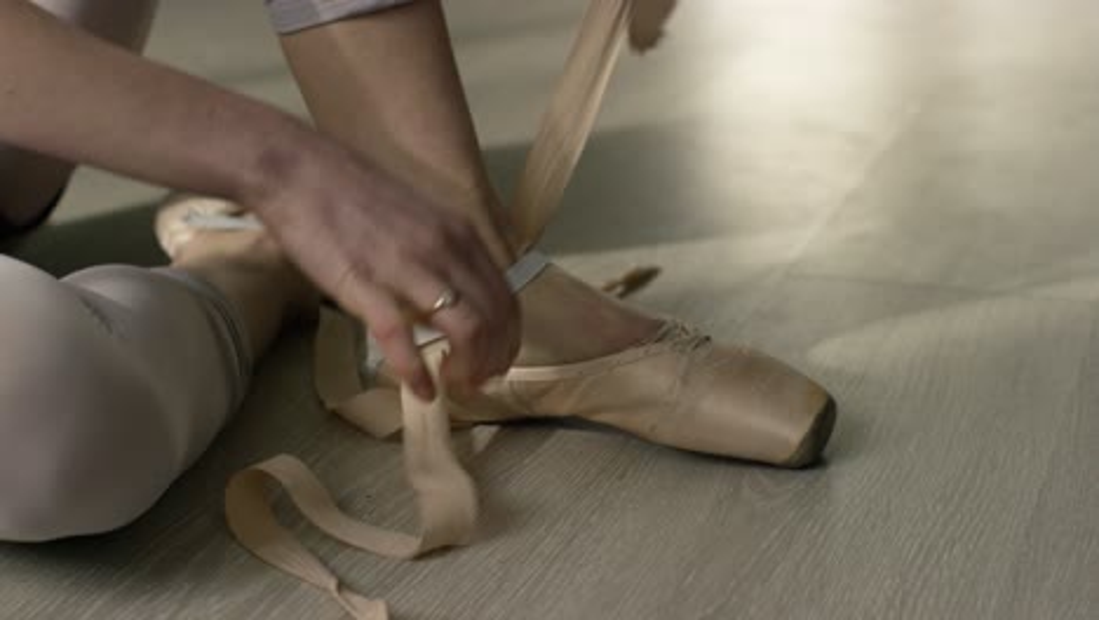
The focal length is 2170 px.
Going straight from the pointe shoe seen at (668, 395) to the spot at pixel (686, 463) covers 0.036 metres.
The segment joining the spot at pixel (684, 414) and the spot at pixel (529, 198) has a length of 0.128 metres.
The pointe shoe seen at (668, 395) has a depth from the camera of 1.030 metres.
The spot at pixel (529, 198) lies at roughly 1.045 metres from the camera.
